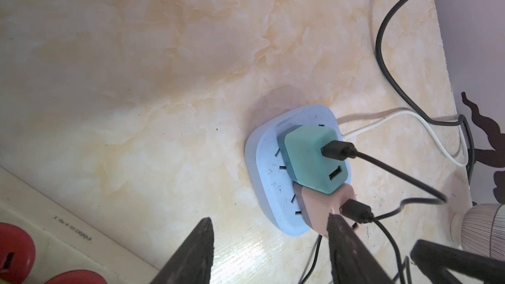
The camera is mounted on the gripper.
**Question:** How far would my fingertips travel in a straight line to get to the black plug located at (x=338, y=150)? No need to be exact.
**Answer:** 7 centimeters, roughly.

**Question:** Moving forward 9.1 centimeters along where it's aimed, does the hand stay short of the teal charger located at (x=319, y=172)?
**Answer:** No

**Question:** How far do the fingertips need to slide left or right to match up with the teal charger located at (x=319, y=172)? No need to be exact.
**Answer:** Roughly 4 centimeters right.

